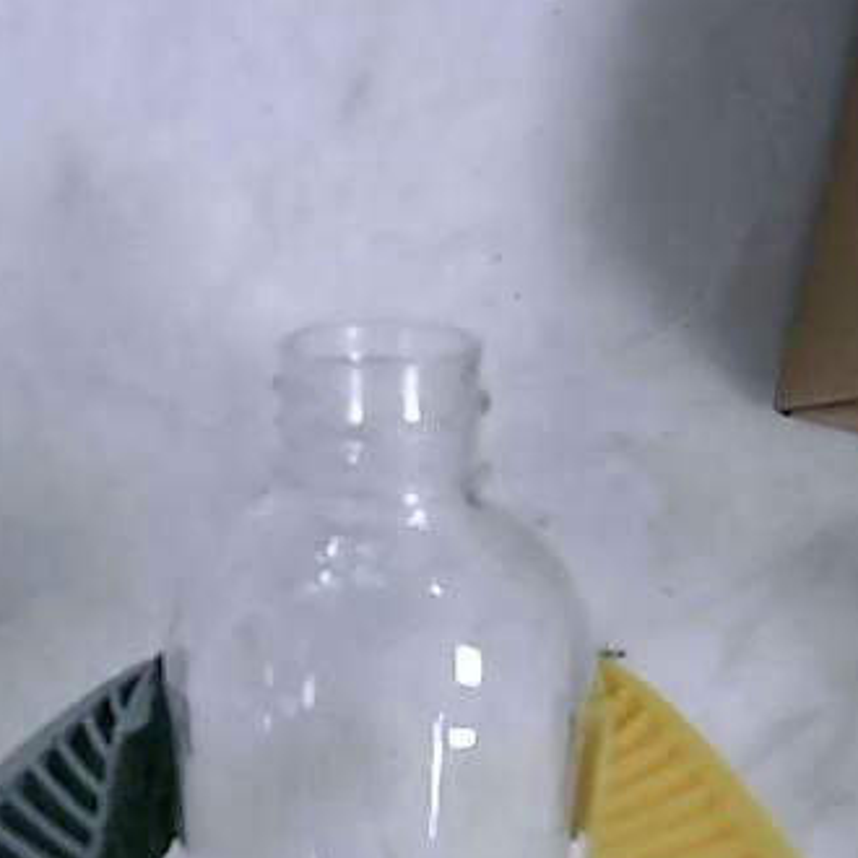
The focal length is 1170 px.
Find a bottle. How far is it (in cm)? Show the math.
Pixel: (380, 664)
Opposite edges: (178, 730), (570, 730)
Size in pixels = 570 - 178 = 392 px
Physical size ≈ 4.3 cm
Distance from the camera = focal length · physical size / size in pixels = 1170 · 4.3 / 392 = 12.8 cm
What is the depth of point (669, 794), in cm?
11.0
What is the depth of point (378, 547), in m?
0.13
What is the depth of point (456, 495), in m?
0.13
